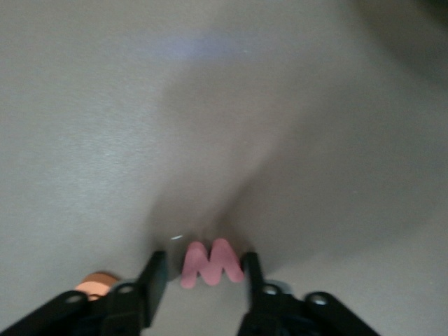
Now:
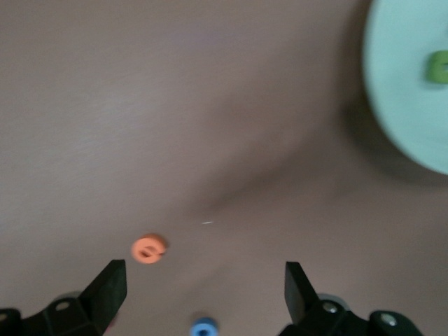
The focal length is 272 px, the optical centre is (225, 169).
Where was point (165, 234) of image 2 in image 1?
[117, 269]
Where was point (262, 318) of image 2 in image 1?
out of view
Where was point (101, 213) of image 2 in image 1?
[14, 258]
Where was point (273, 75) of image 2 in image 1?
out of view
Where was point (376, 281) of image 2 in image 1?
out of view
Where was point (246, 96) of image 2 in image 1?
[180, 19]
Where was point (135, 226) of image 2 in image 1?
[69, 267]
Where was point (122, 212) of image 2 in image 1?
[43, 250]
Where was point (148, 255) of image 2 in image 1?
hidden
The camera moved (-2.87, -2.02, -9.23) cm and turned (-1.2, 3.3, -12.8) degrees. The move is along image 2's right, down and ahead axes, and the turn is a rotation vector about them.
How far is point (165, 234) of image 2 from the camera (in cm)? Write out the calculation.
Match in image 1: (117, 269)
Lens distortion: small
Without the rotation = (117, 269) rotated by (1.2, -3.3, 12.8) degrees = (80, 237)
Disparity in x = 80 − 165 = -85 px
Pixels from centre = 80 − 225 = -145 px
Depth = (focal length × move right − pixels from centre × move ahead) ÷ disparity = (272 × (-2.87) − (-145) × (-9.23)) ÷ (-85) = (-780.64 − 1338.35) ÷ (-85) = -2118.99 ÷ (-85) = 24.9 cm
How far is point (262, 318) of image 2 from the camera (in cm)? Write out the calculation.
Match in image 1: out of view, so can't triangulate
Depth by eye ≈ 26.9 cm
